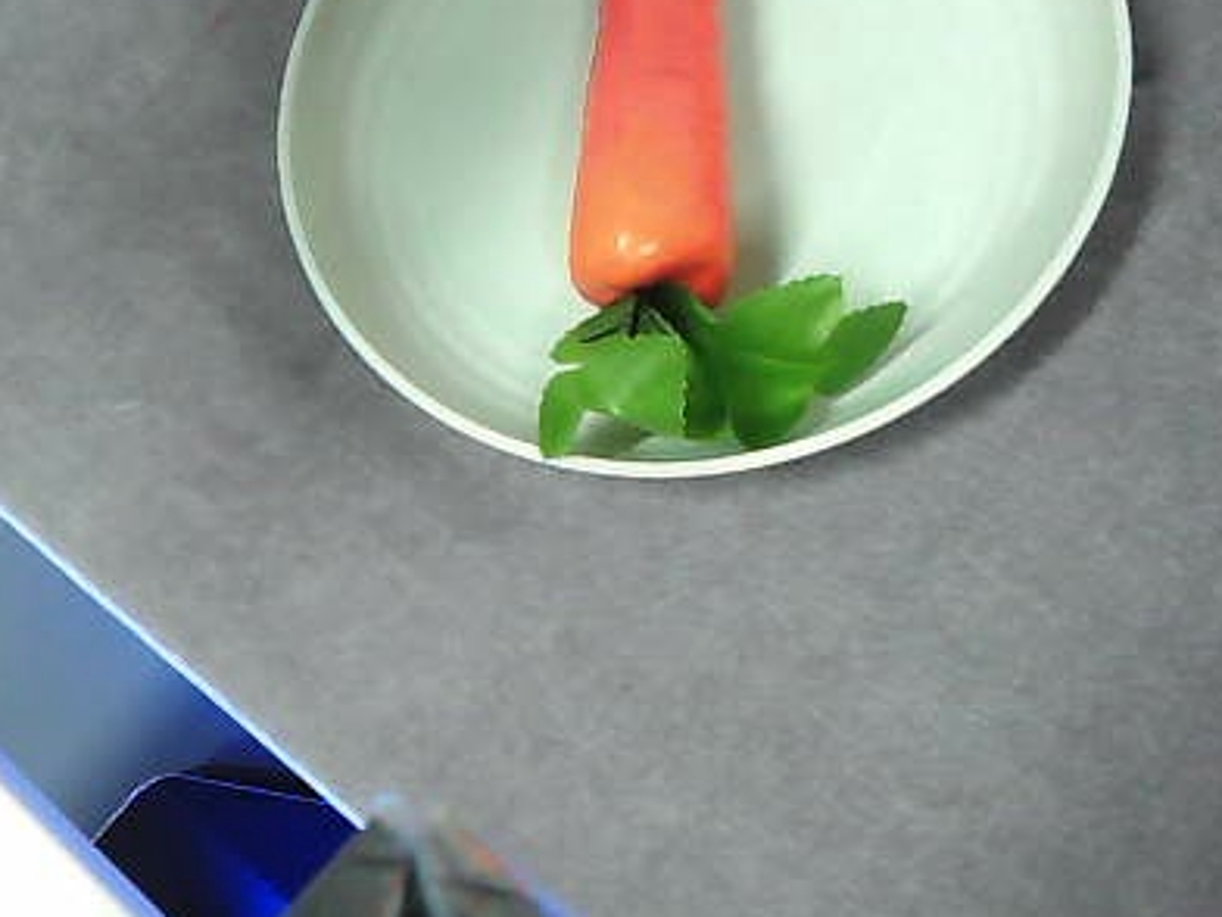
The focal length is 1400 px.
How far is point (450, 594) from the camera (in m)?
0.344
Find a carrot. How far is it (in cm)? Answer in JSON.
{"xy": [649, 213], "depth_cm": 31.4}
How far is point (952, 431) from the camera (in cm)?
32.4
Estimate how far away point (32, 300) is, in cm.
39.3
